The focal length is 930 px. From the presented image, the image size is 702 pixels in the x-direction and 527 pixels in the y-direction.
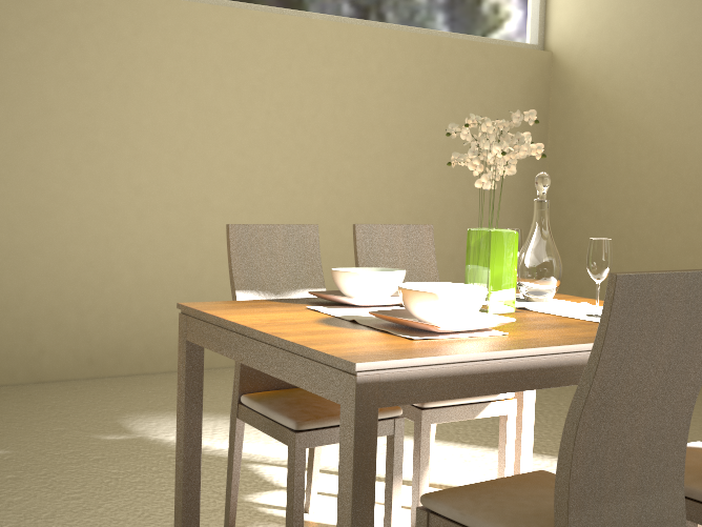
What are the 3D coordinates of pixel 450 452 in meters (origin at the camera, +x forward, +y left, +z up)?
(4.12, -0.44, -0.83)

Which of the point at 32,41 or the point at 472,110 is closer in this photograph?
the point at 32,41

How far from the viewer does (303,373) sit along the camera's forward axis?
7.04ft

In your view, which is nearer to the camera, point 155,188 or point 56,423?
point 56,423

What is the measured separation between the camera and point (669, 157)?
6112 millimetres

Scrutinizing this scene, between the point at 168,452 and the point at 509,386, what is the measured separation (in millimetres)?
2177

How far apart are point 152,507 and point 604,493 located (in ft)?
6.35

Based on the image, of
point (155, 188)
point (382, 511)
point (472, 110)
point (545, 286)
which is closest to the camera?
point (545, 286)

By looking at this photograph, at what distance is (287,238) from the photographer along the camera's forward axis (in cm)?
319

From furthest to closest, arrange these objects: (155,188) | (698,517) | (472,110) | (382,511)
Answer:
(472,110) > (155,188) > (382,511) > (698,517)

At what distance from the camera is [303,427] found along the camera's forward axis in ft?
8.90

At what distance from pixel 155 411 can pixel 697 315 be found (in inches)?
131

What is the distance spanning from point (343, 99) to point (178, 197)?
4.28 ft

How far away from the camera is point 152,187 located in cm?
543

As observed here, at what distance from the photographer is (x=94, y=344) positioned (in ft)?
17.5

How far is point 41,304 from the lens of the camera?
16.9ft

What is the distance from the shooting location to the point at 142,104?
211 inches

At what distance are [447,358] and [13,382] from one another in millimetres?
3698

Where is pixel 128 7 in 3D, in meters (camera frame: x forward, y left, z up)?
(5.25, 1.26, 1.45)

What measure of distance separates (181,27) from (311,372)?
3.81 m

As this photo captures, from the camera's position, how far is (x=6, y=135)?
4966 millimetres

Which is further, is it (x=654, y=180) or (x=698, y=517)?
(x=654, y=180)

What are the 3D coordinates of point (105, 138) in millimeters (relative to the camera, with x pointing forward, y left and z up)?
(5250, 1392, 709)
